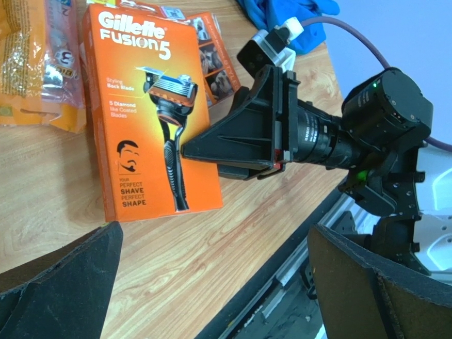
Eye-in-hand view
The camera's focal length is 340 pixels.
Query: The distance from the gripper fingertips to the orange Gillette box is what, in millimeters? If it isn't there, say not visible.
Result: 170mm
